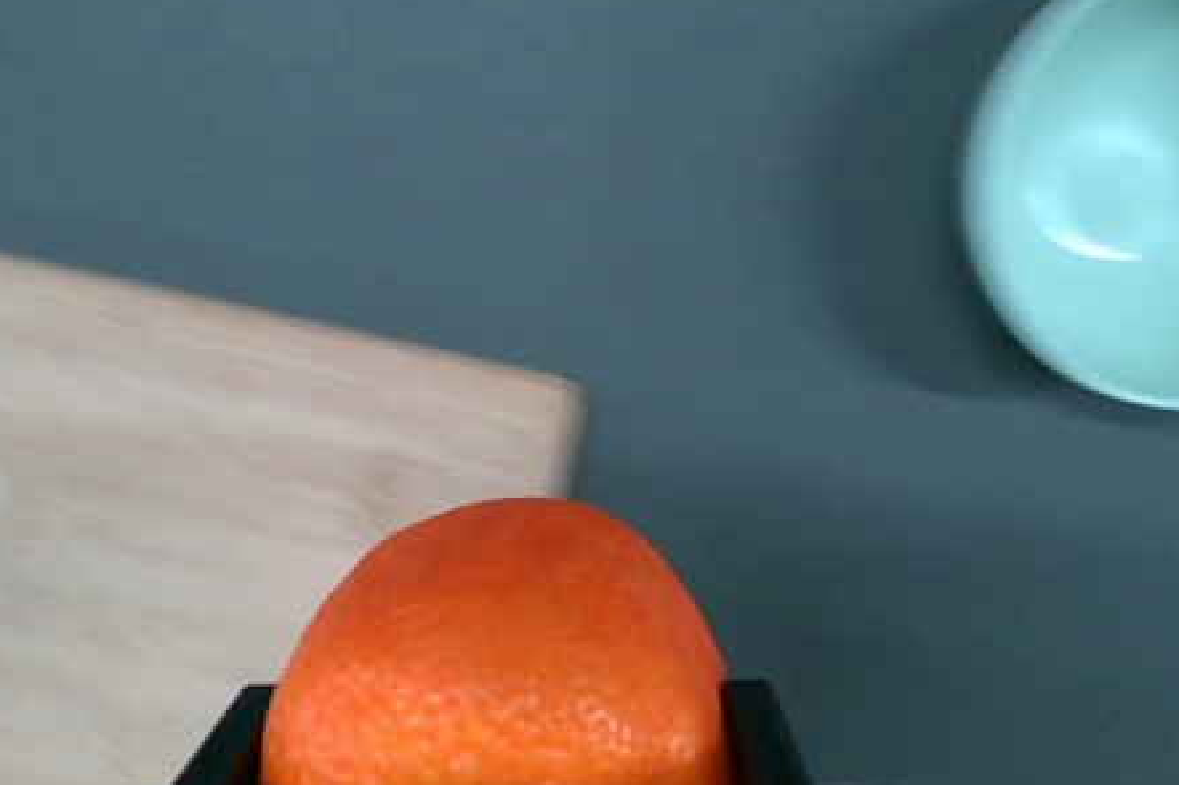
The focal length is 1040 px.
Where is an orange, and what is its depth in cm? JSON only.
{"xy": [499, 767], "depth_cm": 12.2}
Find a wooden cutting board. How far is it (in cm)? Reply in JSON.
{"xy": [38, 504], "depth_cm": 35.7}
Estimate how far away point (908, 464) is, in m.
0.365
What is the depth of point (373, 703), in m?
0.125
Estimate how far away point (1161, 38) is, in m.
0.322
